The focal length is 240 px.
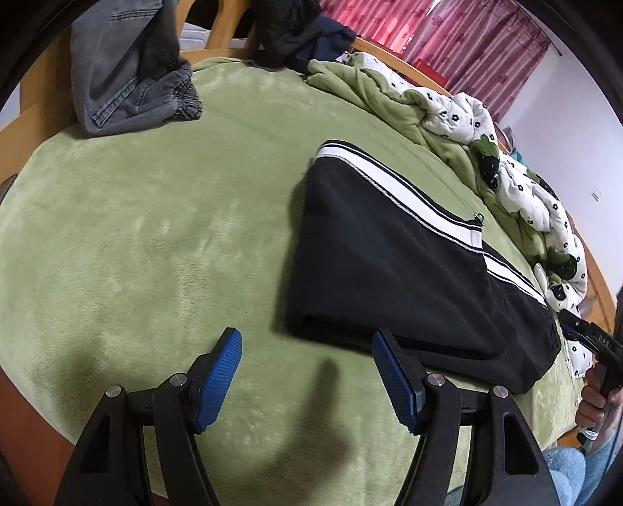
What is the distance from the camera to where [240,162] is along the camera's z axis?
0.747 ft

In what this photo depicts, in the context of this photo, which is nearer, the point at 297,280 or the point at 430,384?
the point at 430,384

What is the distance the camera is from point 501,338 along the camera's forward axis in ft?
0.613

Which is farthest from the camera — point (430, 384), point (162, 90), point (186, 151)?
point (162, 90)

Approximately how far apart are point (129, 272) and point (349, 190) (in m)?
0.194

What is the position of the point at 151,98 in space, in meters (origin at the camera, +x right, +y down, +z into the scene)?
(-0.218, -0.239, 0.215)

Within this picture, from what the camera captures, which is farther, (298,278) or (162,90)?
(162,90)

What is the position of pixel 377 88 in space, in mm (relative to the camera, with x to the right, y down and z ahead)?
(223, -578, 579)

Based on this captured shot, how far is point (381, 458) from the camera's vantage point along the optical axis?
0.385ft

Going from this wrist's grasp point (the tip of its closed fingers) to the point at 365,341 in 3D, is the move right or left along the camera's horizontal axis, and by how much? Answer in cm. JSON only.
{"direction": "right", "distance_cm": 3.9}

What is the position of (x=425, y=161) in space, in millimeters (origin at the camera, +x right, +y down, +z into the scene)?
(330, -304, 561)

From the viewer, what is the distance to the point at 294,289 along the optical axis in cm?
14.2

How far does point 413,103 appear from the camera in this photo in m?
0.584

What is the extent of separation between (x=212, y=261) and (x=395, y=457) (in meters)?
0.187

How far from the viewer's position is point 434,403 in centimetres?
6.3

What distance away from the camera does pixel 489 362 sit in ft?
0.604

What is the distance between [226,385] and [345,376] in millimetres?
83

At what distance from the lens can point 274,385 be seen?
0.406 ft

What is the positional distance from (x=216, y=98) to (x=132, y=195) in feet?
0.934

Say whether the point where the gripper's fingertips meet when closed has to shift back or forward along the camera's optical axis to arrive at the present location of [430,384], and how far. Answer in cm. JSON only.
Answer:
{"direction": "back", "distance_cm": 6.0}

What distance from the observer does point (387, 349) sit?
9.7 centimetres

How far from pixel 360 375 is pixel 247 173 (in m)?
0.208

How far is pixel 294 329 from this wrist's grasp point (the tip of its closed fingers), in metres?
0.019

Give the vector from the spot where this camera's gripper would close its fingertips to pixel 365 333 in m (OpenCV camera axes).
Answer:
(0.037, 0.005, 0.015)

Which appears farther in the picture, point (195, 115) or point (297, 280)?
point (195, 115)

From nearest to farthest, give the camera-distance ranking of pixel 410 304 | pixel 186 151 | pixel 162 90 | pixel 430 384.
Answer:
pixel 430 384, pixel 410 304, pixel 186 151, pixel 162 90

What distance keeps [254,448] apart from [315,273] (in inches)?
4.28
